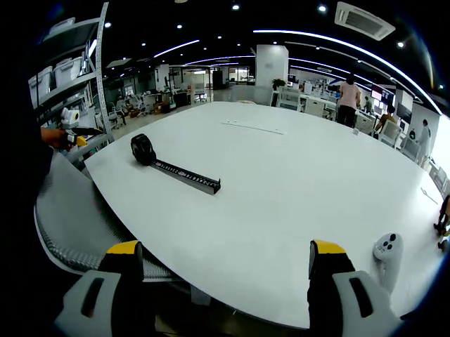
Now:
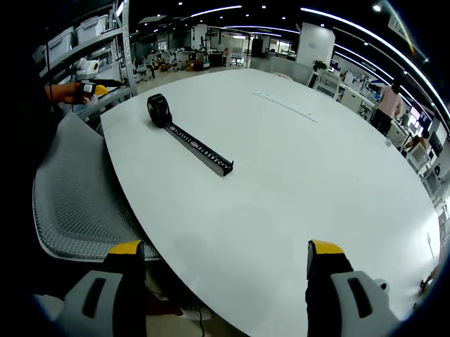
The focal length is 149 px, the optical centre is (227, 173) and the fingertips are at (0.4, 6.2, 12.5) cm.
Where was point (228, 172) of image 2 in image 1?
[217, 189]
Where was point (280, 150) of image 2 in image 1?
[258, 164]
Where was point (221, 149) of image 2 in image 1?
[206, 174]
